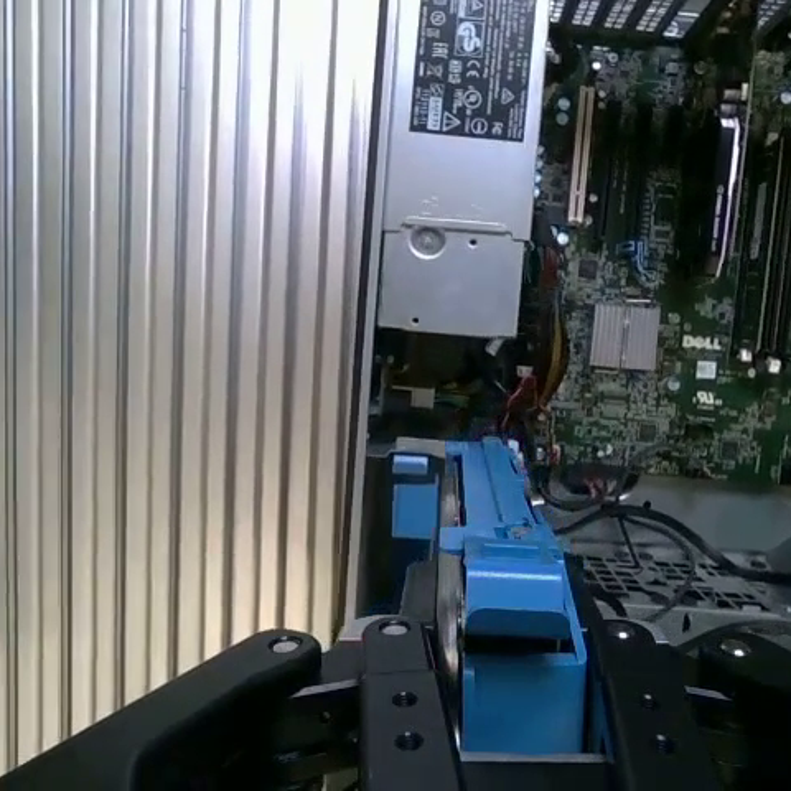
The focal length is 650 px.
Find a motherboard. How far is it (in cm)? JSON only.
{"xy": [753, 205], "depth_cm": 42.3}
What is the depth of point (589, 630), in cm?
12.0
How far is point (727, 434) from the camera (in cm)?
44.9
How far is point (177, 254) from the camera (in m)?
0.460
